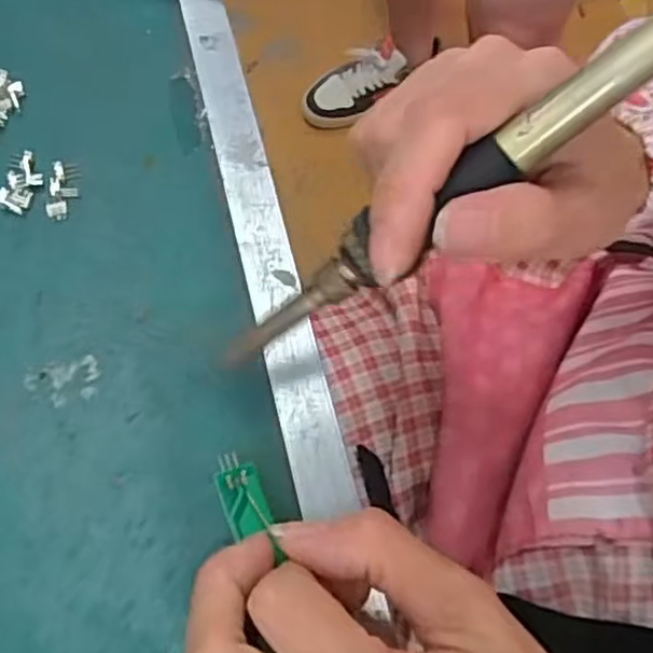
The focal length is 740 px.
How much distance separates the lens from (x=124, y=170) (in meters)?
0.287

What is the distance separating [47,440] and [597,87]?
205mm

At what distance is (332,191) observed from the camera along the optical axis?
1159 millimetres

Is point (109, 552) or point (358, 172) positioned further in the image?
point (358, 172)

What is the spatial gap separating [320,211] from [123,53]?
86.5 centimetres

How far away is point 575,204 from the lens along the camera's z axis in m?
0.217

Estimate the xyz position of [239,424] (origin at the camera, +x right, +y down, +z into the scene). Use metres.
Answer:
(-0.032, 0.032, 0.267)

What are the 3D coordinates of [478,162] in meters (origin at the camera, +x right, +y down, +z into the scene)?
(0.040, -0.046, 0.207)

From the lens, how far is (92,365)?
0.265 m

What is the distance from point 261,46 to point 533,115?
105.2 centimetres

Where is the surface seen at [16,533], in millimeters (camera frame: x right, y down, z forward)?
(-105, 68, 250)

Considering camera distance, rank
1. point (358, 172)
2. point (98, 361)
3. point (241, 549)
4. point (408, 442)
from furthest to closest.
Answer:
point (358, 172)
point (408, 442)
point (98, 361)
point (241, 549)

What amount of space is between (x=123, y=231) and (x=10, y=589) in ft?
0.421

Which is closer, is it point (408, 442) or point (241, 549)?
point (241, 549)

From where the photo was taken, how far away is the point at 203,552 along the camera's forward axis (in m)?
0.257

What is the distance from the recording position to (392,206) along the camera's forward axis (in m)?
0.200

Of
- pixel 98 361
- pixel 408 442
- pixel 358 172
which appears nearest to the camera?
pixel 98 361

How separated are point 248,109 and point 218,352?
0.348 ft

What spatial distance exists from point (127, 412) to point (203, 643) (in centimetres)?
8.4

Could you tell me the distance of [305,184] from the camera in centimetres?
115.1

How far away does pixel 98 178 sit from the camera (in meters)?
0.284

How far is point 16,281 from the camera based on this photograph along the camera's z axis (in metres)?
0.270
